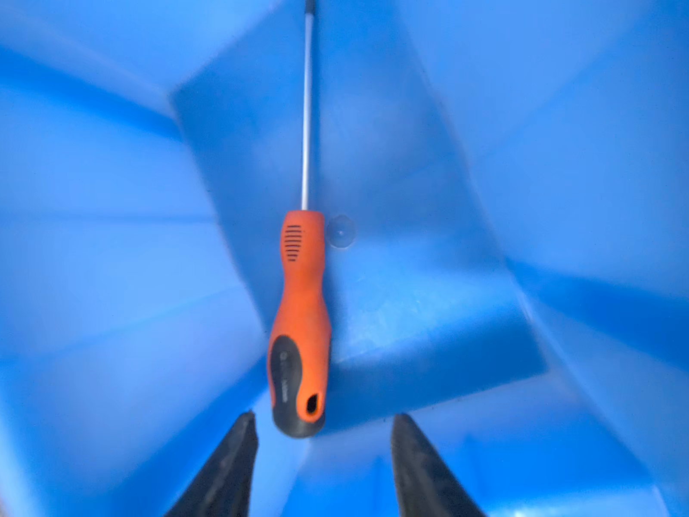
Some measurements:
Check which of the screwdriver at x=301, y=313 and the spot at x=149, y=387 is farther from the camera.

The screwdriver at x=301, y=313

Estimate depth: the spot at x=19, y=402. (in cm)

6.3cm

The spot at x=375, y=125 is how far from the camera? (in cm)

13.8cm

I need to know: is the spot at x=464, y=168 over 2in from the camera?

Yep

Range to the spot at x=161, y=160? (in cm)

13.7cm

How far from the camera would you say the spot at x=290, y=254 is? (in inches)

5.2in

